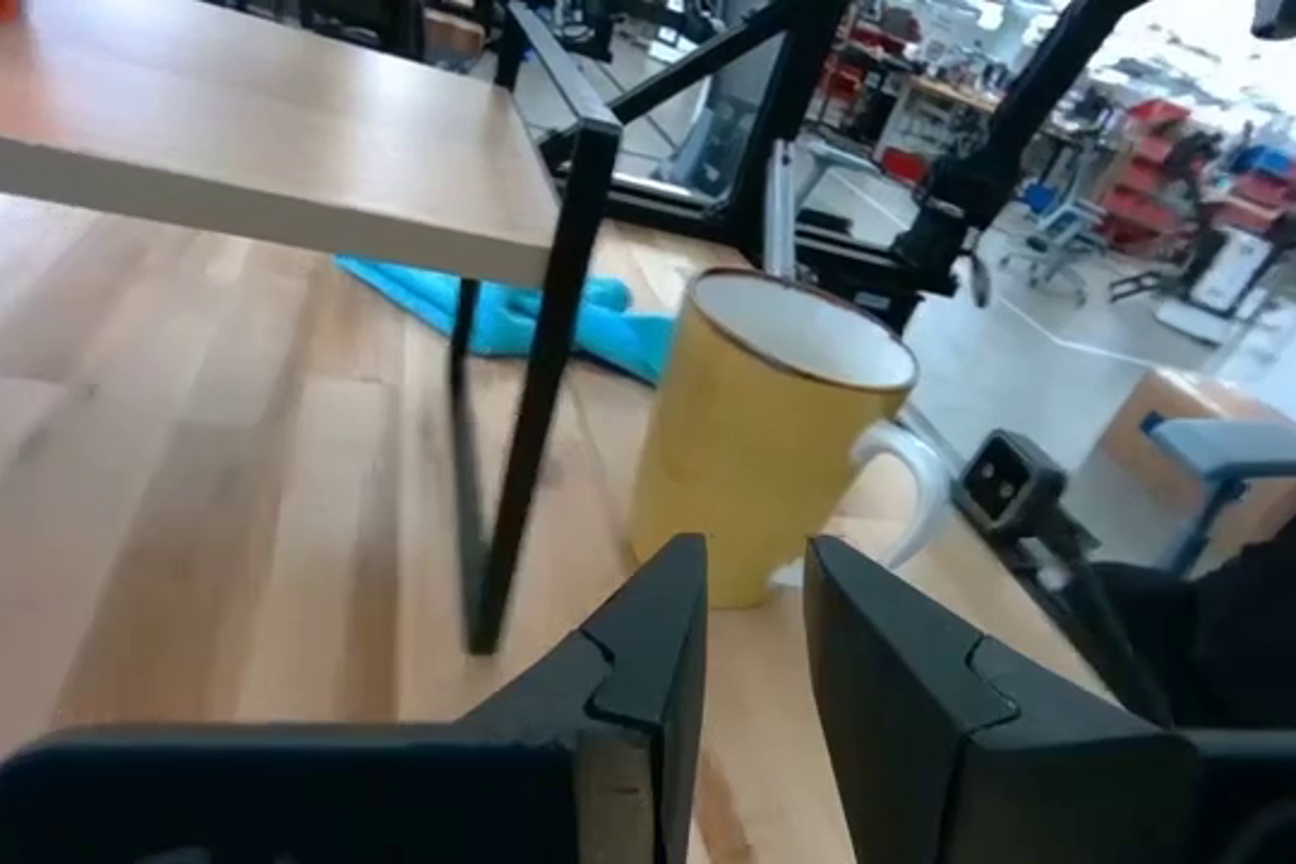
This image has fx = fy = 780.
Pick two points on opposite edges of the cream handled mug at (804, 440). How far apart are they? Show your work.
Physical size ≈ 13.0 cm
Edges: (759, 600), (844, 303)
Size in the image = √((844 - 759)² + (600 - 303)²) = 309 px
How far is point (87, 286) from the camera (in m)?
0.372
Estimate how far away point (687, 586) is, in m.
0.086
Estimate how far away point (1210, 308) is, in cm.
383.7
